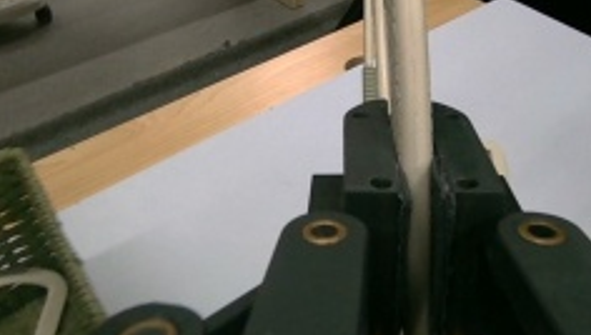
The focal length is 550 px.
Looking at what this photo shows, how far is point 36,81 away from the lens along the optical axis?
5.395ft

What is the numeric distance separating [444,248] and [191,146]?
0.489 m

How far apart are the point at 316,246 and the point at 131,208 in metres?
0.427

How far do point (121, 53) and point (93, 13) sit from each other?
294 mm

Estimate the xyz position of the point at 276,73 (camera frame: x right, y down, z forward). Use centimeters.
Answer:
(-2.1, -11.1, 63.5)

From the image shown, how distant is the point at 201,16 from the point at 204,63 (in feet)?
0.958

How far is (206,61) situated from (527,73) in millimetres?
1254

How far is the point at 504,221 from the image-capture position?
0.073 meters

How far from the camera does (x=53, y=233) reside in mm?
308

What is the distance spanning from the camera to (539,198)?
46.3 cm

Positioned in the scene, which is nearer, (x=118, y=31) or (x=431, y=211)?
(x=431, y=211)

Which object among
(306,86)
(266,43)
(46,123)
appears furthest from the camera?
(266,43)

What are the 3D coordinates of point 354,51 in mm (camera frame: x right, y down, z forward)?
(74, -145, 663)

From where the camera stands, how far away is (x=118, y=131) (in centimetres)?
57.2

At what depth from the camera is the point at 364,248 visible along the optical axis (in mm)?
69

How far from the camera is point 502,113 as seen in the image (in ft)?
1.785

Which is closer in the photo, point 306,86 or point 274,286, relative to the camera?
point 274,286

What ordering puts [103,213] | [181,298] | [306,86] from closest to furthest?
1. [181,298]
2. [103,213]
3. [306,86]

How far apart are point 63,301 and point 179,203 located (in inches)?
4.53

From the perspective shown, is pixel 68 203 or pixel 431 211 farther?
pixel 68 203

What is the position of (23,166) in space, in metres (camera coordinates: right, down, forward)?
(-0.161, -0.002, 0.342)

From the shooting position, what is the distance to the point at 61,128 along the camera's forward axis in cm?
149.5

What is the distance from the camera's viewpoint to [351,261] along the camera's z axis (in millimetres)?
67
